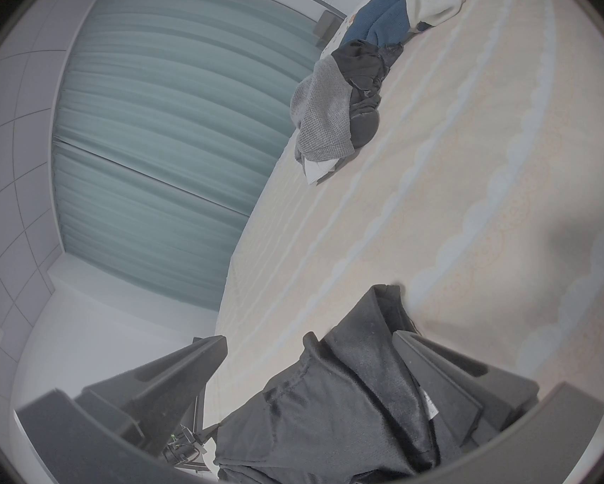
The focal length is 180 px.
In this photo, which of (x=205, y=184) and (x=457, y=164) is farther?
(x=205, y=184)

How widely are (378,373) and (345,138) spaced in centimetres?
26.7

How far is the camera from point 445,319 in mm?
87

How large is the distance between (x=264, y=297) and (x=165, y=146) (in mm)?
1547

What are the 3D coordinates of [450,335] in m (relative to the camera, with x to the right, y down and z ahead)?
(0.087, 0.055, 0.081)

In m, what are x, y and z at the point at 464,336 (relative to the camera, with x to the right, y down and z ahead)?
(0.091, 0.052, 0.073)

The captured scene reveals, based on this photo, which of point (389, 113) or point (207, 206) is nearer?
point (389, 113)

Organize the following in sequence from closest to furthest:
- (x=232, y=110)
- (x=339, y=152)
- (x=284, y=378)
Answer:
(x=284, y=378)
(x=339, y=152)
(x=232, y=110)

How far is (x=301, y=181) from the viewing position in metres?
0.447

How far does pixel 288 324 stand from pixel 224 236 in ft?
5.494

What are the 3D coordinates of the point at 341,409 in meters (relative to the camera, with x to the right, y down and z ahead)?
(0.032, 0.137, 0.115)

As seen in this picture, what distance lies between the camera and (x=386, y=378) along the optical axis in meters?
0.099

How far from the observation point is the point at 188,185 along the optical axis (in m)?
1.396

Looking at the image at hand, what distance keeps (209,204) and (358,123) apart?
63.13 inches

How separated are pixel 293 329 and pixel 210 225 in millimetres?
1687

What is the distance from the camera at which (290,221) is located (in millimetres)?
409

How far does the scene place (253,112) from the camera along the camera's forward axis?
1157 mm

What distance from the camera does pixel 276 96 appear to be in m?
1.117

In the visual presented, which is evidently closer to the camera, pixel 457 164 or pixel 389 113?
pixel 457 164

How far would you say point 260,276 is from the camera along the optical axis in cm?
46.8

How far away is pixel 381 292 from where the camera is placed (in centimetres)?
12.8

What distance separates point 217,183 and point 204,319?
175.9cm

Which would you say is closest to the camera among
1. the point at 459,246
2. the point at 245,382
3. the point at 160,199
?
the point at 459,246
